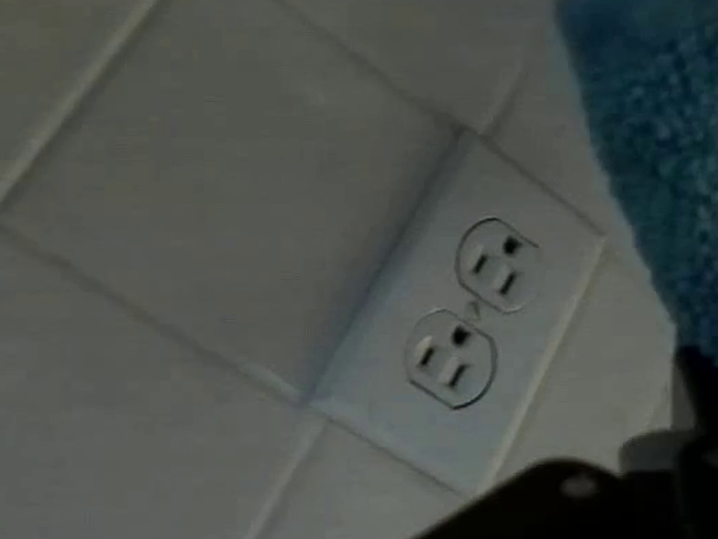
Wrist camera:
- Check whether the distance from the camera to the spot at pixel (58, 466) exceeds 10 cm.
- Yes.
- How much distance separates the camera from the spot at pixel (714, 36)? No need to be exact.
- 14 cm.
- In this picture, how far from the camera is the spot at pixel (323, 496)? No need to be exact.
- 35 cm.
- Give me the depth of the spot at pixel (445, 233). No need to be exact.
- 36 cm.
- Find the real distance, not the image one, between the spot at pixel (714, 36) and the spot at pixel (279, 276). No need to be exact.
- 23 cm.
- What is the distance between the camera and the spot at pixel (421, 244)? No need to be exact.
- 36 cm.
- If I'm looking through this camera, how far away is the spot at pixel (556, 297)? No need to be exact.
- 38 cm.
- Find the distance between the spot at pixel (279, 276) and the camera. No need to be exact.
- 35 cm.
